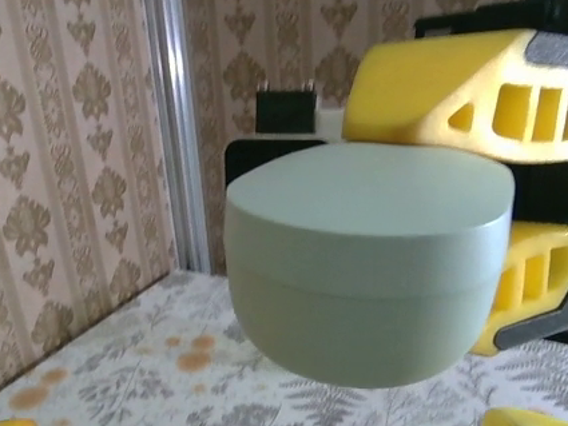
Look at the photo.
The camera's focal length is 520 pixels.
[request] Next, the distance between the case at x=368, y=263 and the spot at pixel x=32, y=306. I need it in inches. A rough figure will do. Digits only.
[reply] 25
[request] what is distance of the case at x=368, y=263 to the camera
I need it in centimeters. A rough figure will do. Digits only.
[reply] 6
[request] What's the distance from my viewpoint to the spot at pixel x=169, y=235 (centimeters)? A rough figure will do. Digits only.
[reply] 84
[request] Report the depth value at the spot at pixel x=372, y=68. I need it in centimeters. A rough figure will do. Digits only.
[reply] 11
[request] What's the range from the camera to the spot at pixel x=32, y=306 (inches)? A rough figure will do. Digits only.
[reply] 24
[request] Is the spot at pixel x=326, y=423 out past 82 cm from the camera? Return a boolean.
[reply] false
